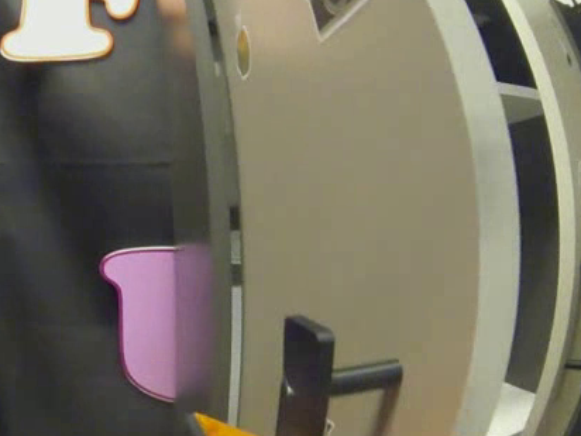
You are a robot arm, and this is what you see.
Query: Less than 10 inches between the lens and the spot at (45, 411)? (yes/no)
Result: no
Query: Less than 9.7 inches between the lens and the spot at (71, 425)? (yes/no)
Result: no
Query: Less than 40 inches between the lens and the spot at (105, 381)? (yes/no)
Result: yes
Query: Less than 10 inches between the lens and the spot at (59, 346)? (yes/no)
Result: no
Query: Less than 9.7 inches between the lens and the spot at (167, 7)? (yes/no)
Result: no
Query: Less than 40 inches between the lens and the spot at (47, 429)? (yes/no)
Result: yes
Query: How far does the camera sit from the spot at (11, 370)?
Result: About 21.3 inches.
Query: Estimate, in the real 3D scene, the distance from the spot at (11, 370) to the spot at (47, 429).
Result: About 5.1 inches, straight-line.
